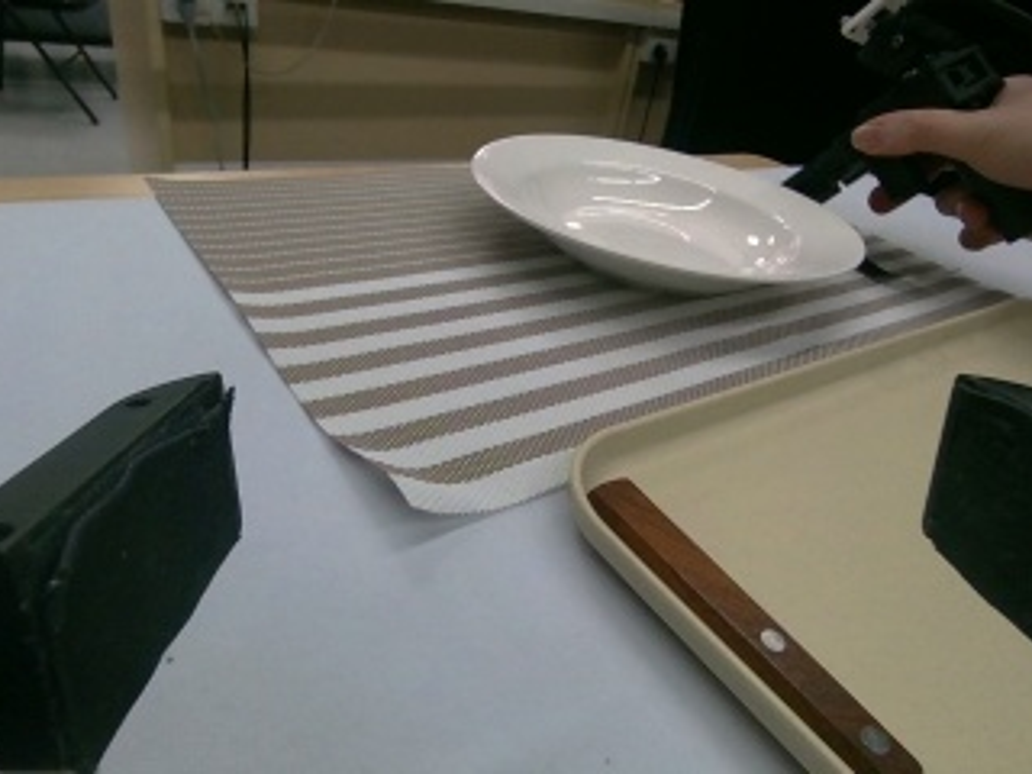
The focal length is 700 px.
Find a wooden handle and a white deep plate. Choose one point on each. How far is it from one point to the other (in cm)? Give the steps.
Wooden handle: pixel (807, 688), depth ≈ 15.4 cm
White deep plate: pixel (675, 220), depth ≈ 43.7 cm
Difference across the image ≈ 17.5 cm
Depth difference = 43.7 − 15.4 = 28.3 cm
Straight-line distance = √(difference across the image² + depth difference²) = √(17.5² + 28.3²) = 33.3 cm
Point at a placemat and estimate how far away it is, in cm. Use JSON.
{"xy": [462, 346], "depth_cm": 28.2}
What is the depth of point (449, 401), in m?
0.249
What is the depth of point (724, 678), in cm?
15.9
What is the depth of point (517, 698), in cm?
15.7
